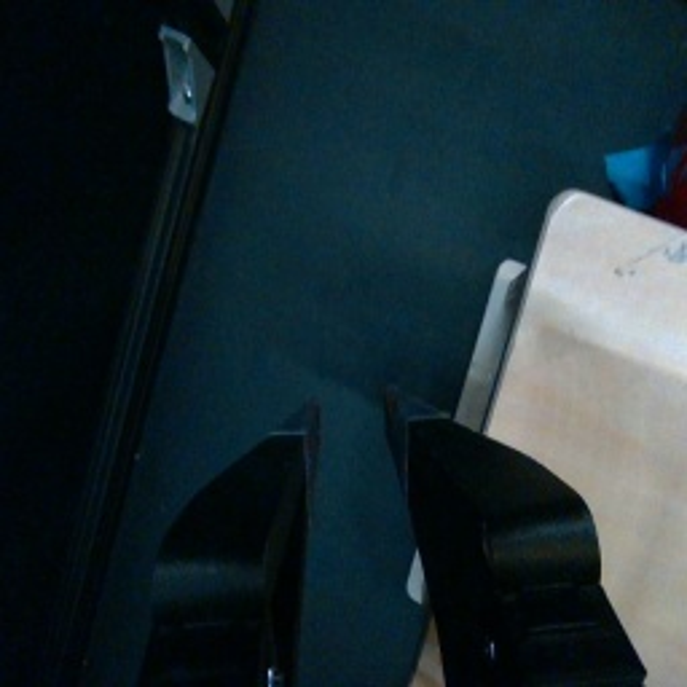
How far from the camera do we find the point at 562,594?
71 millimetres

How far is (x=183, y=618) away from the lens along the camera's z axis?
68 mm

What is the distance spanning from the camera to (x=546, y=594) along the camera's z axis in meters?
0.07

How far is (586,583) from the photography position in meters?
0.07
